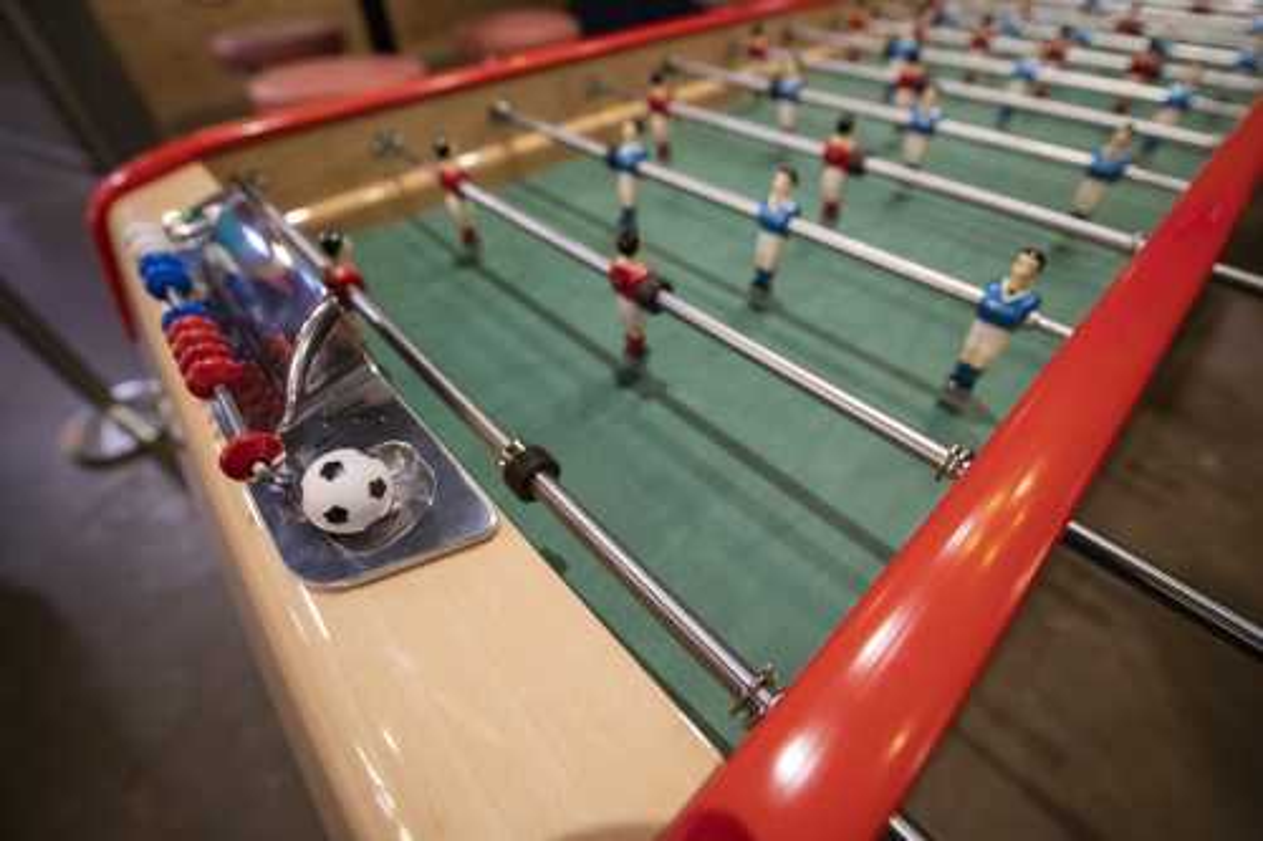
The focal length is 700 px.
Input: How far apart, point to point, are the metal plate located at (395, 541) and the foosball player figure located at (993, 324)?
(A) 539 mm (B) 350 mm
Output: B
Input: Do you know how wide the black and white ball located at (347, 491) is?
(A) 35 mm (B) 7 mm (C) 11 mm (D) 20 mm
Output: A
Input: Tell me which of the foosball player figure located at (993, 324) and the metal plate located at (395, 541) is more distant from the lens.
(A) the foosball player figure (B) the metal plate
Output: A
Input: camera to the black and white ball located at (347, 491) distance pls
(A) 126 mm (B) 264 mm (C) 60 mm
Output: B
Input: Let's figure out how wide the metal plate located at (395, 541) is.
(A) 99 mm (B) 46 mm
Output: A
